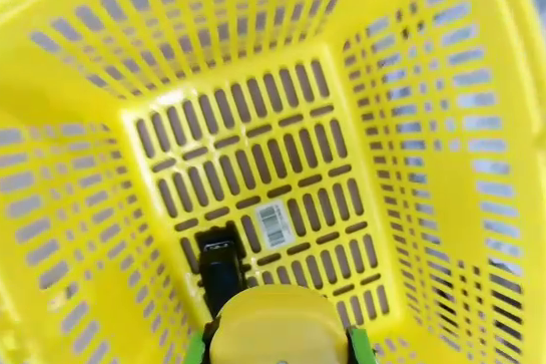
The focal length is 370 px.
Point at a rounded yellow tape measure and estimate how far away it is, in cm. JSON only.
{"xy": [279, 358], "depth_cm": 13.2}
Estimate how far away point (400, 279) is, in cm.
29.9
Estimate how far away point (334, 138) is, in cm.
27.4
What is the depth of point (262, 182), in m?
0.280
